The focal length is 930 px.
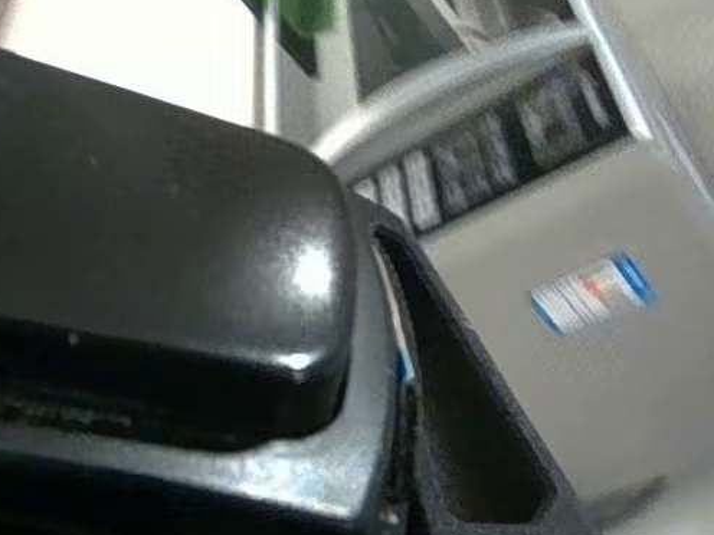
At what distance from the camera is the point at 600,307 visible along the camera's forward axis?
646 mm

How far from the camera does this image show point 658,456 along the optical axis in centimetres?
78.3

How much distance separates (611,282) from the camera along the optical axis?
0.63 meters

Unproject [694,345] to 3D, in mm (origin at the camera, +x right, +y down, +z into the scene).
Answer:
(221, 53, 683)

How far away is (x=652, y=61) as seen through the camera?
1135mm

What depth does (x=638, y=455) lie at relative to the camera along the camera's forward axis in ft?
2.57

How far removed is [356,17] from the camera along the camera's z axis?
843mm

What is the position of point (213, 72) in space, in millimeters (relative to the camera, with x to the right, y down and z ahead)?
(-127, -173, 823)

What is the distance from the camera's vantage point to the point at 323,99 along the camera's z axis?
814 millimetres

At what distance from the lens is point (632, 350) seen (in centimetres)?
68.1

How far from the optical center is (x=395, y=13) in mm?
800
